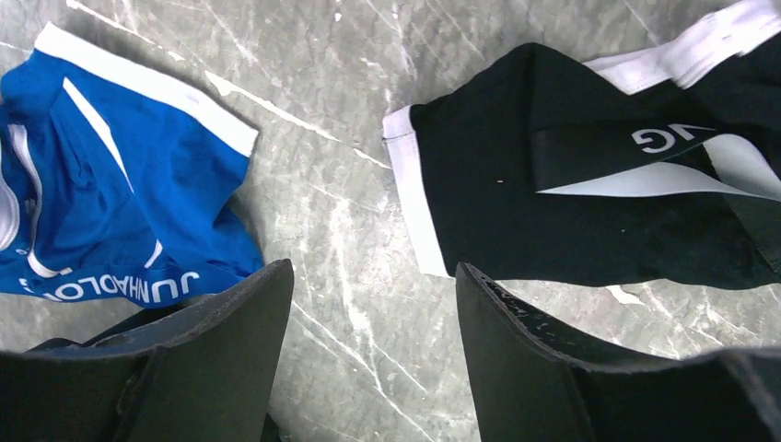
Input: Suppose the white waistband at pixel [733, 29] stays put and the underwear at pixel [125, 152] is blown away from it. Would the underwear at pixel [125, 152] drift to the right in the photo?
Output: no
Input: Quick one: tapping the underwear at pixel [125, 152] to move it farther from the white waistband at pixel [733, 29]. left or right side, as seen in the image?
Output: right
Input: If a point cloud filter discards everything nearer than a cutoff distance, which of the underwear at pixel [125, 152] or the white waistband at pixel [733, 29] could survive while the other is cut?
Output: the underwear
